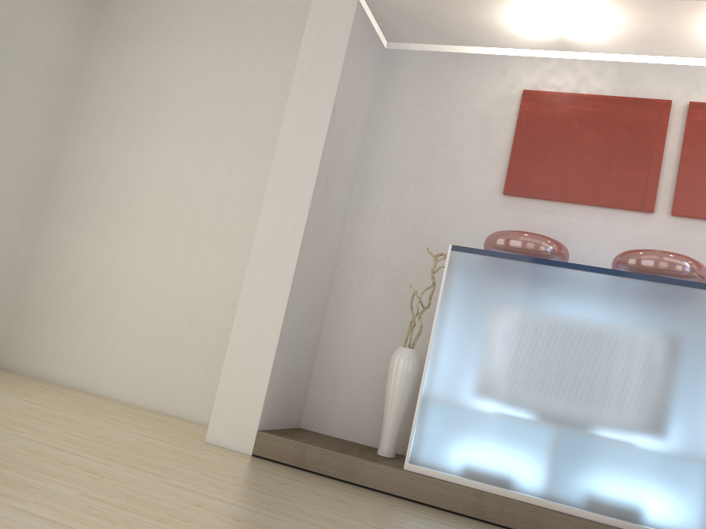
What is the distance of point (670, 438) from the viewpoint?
3.67 metres

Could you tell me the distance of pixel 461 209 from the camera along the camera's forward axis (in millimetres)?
5000

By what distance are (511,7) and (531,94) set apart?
0.66 metres

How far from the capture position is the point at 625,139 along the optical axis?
15.4 ft

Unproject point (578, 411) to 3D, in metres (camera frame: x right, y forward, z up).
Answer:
(1.27, 3.85, -0.83)

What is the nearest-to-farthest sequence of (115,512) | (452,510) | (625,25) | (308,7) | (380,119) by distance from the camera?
(115,512) < (452,510) < (625,25) < (380,119) < (308,7)

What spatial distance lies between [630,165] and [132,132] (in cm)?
414

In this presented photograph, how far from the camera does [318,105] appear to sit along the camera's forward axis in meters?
4.73

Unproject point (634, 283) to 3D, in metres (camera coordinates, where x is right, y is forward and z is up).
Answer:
(1.60, 3.89, -0.11)

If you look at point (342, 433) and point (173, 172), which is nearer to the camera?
point (342, 433)

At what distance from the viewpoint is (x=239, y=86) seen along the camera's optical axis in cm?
585

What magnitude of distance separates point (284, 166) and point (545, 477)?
8.47 feet

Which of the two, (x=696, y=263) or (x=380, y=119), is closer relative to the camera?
(x=696, y=263)

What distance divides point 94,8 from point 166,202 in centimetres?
220

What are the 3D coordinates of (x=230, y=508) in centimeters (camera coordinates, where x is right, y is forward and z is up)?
(-53, 296, -105)

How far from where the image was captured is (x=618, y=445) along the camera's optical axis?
148 inches

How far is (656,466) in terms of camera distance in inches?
144

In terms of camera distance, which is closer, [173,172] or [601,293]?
[601,293]

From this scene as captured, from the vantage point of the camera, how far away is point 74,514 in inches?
94.7

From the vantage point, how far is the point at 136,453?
12.1ft

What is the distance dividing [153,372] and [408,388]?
2.24 metres

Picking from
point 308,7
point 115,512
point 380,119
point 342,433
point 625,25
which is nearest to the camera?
point 115,512

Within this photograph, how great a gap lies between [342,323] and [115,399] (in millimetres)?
2031
